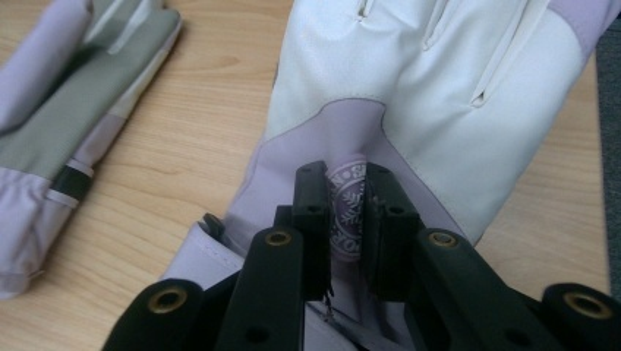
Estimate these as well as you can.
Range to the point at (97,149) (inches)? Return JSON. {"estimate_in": 7.8}
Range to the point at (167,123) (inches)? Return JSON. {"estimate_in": 8.5}
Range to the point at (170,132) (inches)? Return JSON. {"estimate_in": 8.4}
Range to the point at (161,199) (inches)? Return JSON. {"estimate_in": 7.5}
